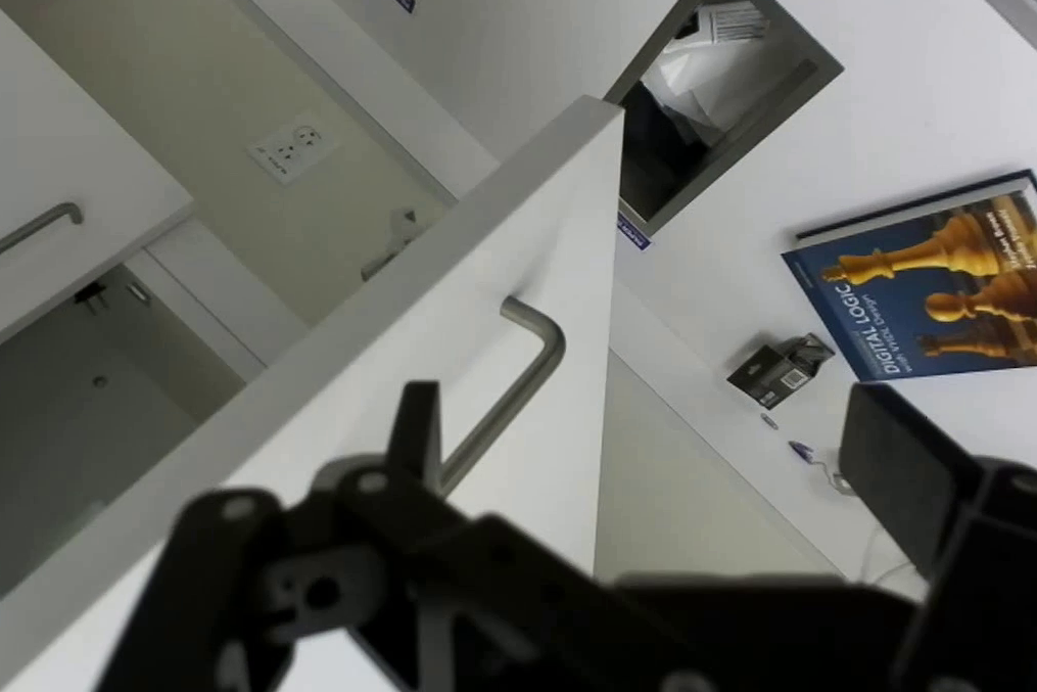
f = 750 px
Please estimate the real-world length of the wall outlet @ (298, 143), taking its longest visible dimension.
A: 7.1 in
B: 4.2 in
B
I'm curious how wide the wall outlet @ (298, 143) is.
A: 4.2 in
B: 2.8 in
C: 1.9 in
B
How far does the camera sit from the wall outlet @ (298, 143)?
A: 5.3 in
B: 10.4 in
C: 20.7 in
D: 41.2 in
D
